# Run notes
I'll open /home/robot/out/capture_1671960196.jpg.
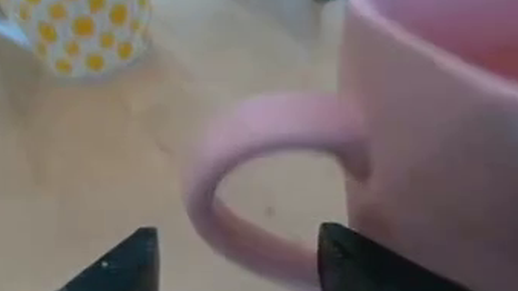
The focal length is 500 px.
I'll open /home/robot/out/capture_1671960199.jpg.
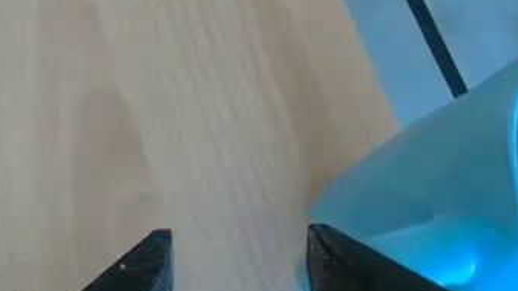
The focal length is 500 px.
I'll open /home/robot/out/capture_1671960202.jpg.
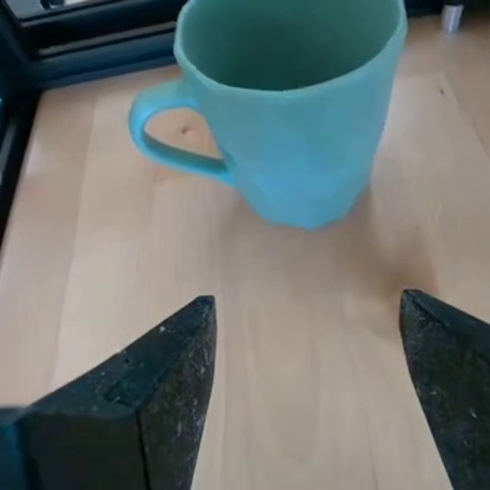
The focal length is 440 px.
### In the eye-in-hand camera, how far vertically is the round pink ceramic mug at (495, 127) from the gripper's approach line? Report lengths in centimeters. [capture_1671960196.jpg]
up 3.8 cm

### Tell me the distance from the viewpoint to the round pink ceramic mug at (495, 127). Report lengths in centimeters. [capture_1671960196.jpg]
roughly 6.5 cm

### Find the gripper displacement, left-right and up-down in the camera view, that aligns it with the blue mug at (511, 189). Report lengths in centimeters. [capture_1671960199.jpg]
right 5.5 cm, then up 1.8 cm

